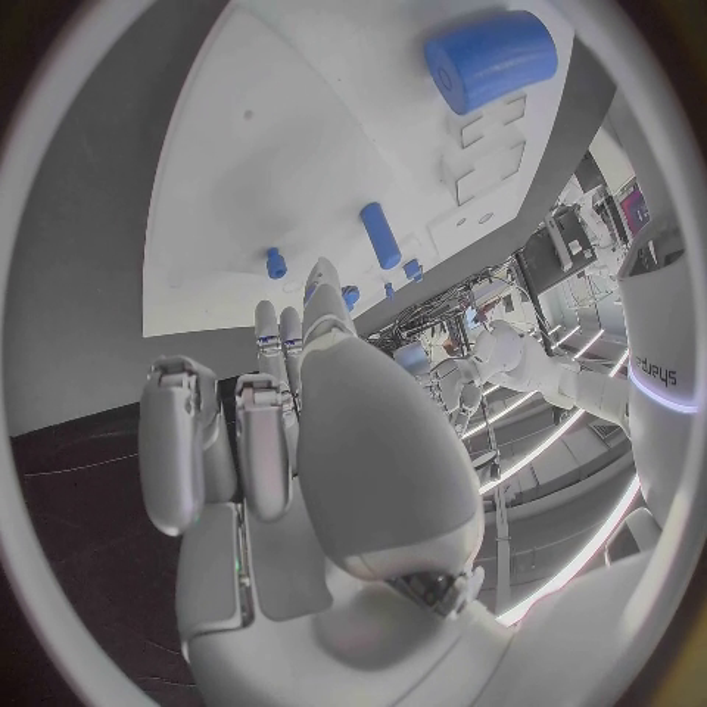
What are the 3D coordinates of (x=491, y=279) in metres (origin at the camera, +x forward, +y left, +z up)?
(0.604, -0.537, 0.220)

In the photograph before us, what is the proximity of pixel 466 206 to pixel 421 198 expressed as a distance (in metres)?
0.070

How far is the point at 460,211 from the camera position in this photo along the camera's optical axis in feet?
0.598

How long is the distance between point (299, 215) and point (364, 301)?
10.08 inches

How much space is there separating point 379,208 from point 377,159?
3.2 centimetres

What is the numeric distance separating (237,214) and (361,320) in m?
0.455

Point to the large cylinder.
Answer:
(491, 61)

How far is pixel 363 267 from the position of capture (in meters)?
0.241

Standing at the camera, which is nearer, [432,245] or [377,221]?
[377,221]

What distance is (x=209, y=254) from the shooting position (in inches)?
4.42

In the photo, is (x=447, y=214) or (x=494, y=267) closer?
(x=447, y=214)

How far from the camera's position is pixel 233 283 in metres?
0.156

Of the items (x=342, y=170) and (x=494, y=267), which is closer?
(x=342, y=170)

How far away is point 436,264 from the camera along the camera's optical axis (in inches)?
13.50

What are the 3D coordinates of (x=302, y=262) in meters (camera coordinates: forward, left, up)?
(0.180, 0.042, 0.069)

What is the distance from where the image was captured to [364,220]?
135mm

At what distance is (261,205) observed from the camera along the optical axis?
0.103 meters

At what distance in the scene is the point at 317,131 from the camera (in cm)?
7.7
